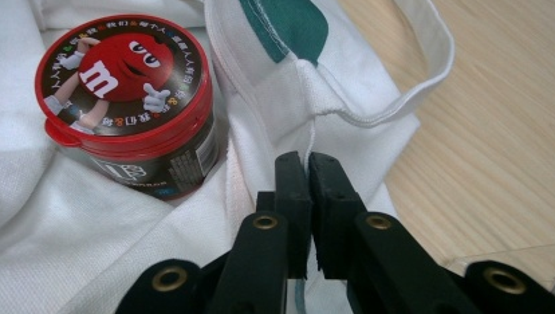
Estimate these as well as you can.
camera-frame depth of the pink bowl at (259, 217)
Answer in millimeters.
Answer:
The camera can't see the pink bowl from here.
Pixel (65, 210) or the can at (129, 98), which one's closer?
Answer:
The can at (129, 98)
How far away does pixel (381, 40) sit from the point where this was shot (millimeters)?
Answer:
247 mm
